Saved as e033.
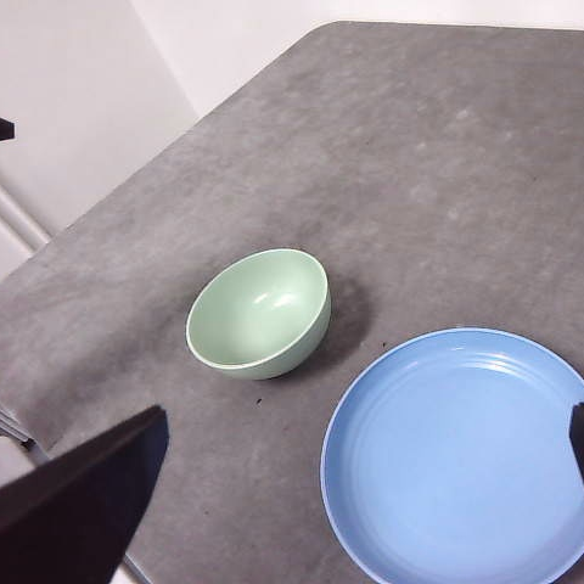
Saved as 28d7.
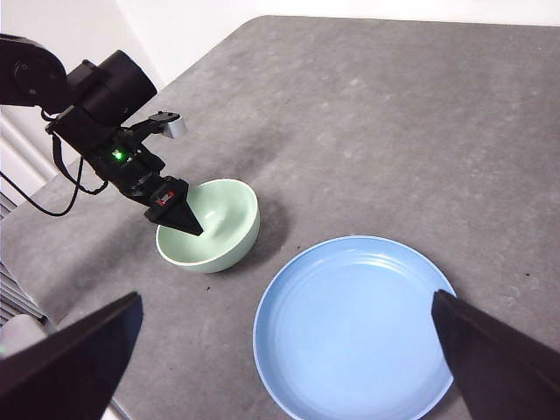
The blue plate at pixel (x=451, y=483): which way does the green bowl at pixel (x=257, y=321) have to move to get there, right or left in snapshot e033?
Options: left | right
right
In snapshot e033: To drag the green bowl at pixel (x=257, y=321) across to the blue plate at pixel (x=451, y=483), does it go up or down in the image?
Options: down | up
down
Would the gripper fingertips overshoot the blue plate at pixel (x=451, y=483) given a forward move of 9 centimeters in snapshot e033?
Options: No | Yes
No
